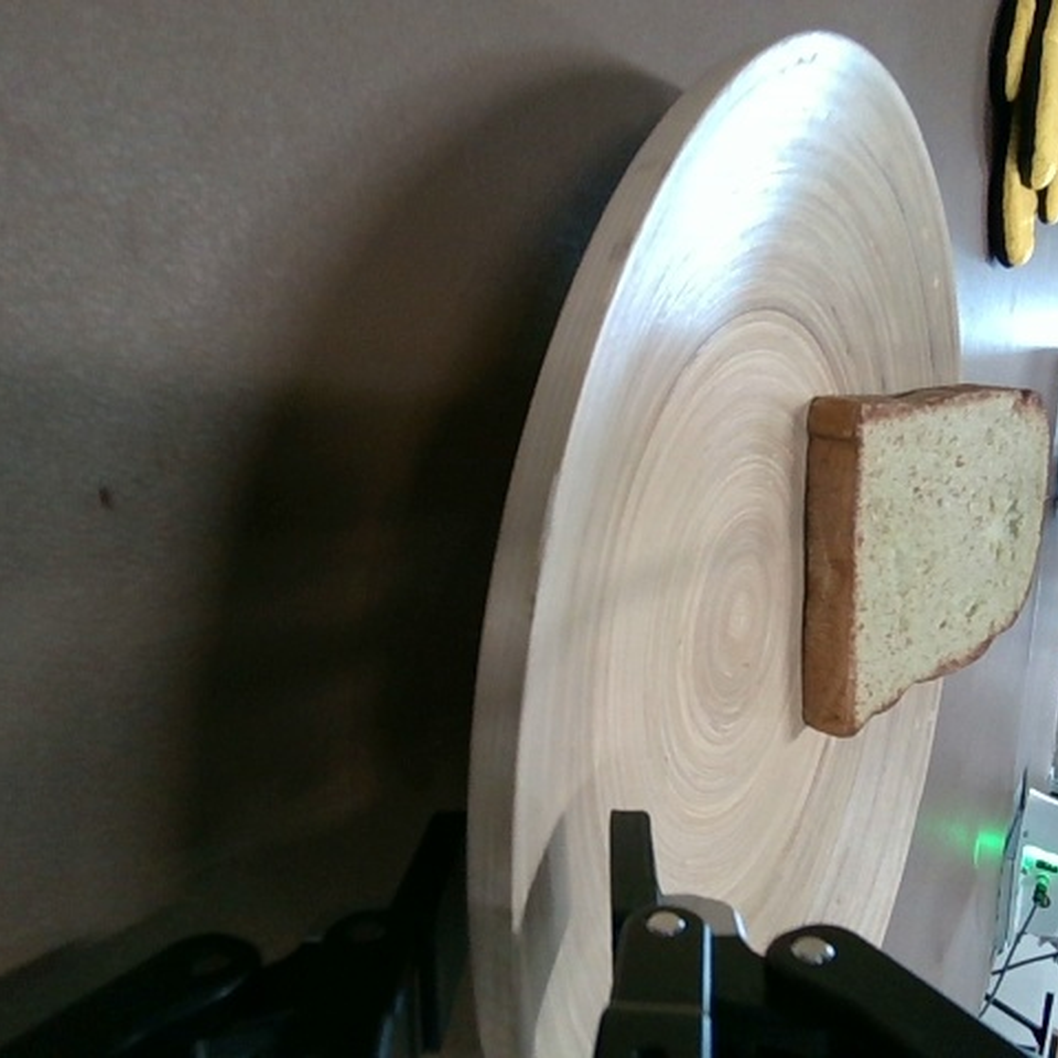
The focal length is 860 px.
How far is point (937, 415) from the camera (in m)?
0.295
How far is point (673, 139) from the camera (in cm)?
13.5
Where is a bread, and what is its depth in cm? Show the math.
Pixel: (926, 479)
Opposite edges: (924, 679), (929, 390)
Size in pixels = sqrt((929 - 924)^2 + (679 - 390)^2) = 289 px
Real size: about 10.7 cm
Depth = focal length * real size / size in pixels = 860 * 10.7 / 289 = 31.8 cm
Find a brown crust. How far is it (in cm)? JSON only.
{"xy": [838, 419], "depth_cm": 27.1}
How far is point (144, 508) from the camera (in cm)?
11.0
